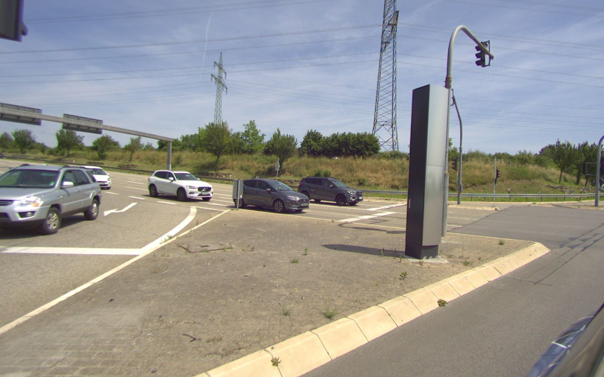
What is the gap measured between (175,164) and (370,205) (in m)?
46.5

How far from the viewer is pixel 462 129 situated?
2181cm

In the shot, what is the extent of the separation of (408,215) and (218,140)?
4846cm

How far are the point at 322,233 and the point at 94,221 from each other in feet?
24.8

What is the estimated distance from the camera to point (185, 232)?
7.88 meters

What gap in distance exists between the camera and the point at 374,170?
42.3m

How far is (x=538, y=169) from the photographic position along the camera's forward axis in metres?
43.6

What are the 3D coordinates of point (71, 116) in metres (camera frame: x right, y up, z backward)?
(-31.52, 9.43, -44.20)

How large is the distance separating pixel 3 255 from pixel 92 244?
142cm

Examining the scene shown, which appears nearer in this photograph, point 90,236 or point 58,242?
point 58,242

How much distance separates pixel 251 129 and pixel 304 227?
4919 centimetres

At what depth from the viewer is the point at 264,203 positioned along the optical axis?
49.0 ft

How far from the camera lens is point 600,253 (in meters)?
7.25

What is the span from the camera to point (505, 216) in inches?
618

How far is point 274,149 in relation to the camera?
45.8 meters

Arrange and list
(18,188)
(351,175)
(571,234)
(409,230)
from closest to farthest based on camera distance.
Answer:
(409,230) < (18,188) < (571,234) < (351,175)

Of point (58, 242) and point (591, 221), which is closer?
point (58, 242)

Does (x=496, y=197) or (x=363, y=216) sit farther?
(x=496, y=197)

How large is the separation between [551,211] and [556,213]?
37.5 inches

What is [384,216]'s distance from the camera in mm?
14562

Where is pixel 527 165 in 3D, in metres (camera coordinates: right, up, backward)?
(30.25, 2.98, -43.72)

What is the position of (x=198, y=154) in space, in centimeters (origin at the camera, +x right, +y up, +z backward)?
(-1871, 582, -5841)

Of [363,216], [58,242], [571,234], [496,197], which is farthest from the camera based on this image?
[496,197]
